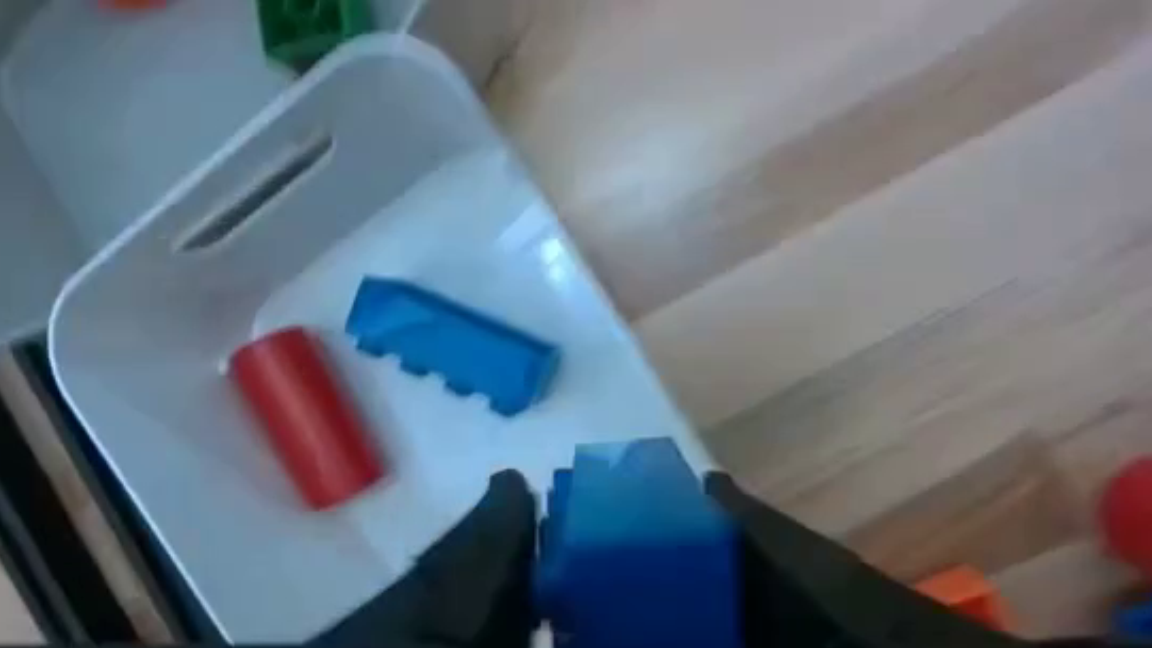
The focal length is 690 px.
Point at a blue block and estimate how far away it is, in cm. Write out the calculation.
Pixel: (448, 342)
Edges: (439, 372), (467, 308)
Apparent span = √((467 - 439)² + (372 - 308)²) = 70 px
Physical span ≈ 2.2 cm
Distance from the camera = focal length × physical span / apparent span = 690 × 2.2 / 70 = 21.7 cm
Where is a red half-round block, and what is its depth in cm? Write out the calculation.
Pixel: (288, 382)
Edges: (262, 339), (354, 493)
Apparent span = √((354 - 262)² + (493 - 339)²) = 179 px
Physical span ≈ 6.0 cm
Distance from the camera = focal length × physical span / apparent span = 690 × 6.0 / 179 = 23.1 cm
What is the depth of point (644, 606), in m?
0.078
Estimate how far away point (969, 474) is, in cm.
22.5
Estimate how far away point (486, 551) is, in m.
0.077
